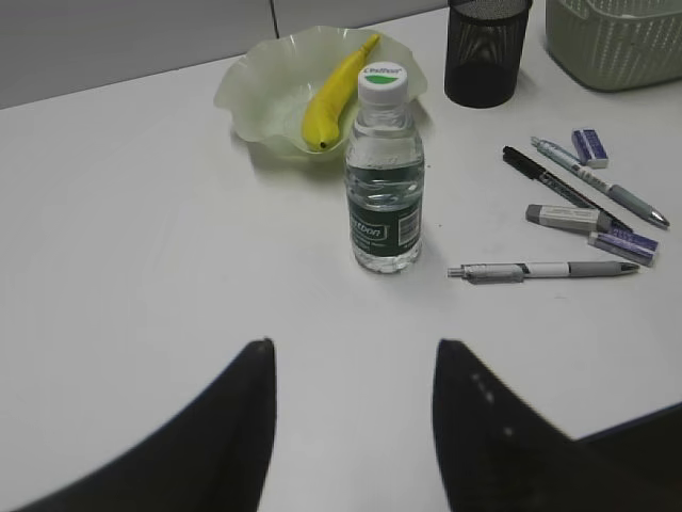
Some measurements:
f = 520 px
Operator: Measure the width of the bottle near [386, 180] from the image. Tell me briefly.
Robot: 5.4 centimeters wide.
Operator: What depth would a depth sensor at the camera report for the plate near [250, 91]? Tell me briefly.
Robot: Approximately 57.2 centimeters.
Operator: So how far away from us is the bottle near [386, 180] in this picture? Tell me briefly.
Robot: Estimated at 35.7 centimeters.
